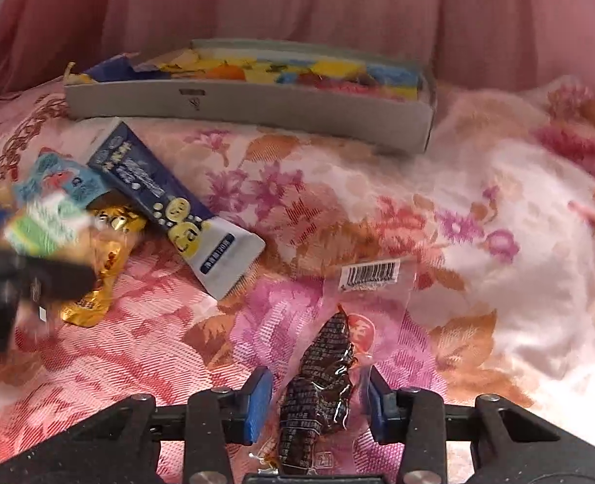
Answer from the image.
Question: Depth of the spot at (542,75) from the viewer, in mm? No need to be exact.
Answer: 346

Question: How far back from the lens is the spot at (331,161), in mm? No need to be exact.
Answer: 234

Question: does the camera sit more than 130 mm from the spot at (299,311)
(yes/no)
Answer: Yes.

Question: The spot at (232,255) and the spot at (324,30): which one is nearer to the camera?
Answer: spot at (232,255)

